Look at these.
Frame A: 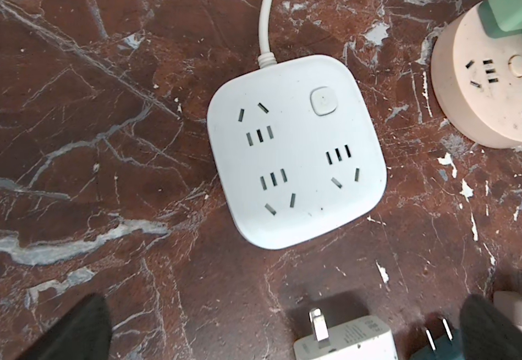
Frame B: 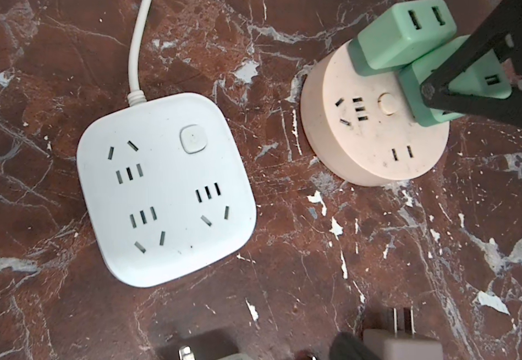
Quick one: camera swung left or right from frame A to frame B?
Right.
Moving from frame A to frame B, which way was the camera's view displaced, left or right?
Right.
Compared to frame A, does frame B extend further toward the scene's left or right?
Right.
